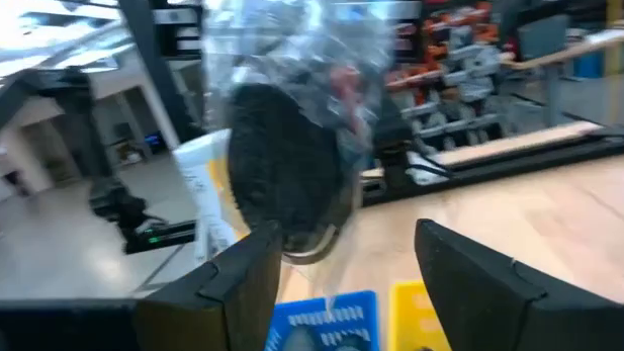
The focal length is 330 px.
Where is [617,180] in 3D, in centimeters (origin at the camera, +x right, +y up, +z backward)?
(41.8, -0.7, -43.9)

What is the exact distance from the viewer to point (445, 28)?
1.86 meters

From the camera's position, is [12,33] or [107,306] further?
[12,33]

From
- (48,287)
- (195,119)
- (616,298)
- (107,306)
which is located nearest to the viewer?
(107,306)

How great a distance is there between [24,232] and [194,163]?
209.49 inches

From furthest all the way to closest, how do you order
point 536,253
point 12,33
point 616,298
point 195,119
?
point 12,33, point 195,119, point 536,253, point 616,298

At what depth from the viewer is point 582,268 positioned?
0.33m

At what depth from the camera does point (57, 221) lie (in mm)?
4382

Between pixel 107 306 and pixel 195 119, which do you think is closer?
pixel 107 306

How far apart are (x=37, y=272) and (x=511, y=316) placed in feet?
14.06

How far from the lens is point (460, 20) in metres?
1.84

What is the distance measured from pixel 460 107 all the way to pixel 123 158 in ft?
14.45

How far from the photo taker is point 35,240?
4023mm

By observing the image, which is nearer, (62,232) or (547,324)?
(547,324)

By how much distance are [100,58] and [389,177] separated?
16.727ft

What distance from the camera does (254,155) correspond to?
13.4cm

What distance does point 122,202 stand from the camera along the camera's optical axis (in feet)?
2.34

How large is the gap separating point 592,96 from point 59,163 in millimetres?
6292

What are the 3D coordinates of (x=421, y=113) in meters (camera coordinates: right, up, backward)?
(0.689, 0.389, -2.059)

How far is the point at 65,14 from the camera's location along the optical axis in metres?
4.03

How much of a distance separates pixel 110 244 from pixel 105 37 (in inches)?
110.25

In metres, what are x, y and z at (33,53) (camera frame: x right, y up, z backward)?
(-3.480, 1.531, -4.117)

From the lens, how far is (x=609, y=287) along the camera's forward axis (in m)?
0.29
